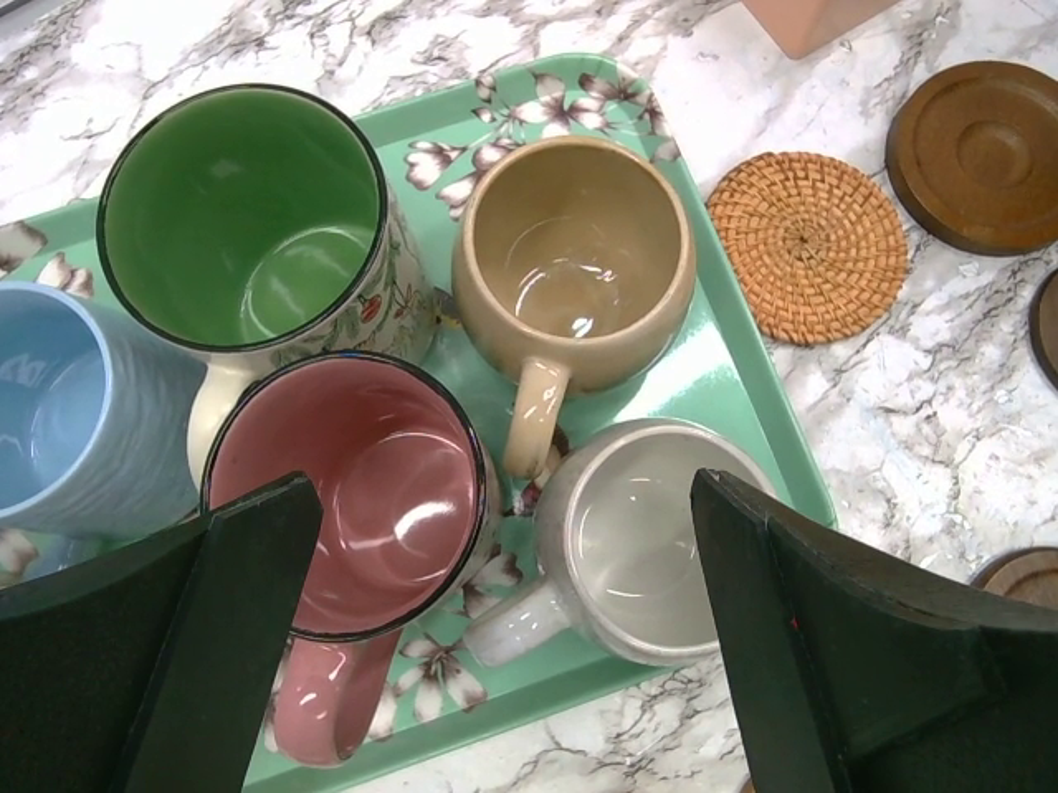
Q: Ignore everything else; how wide is the tan cup at 574,246, in centimetres? Number only.
A: 9.0
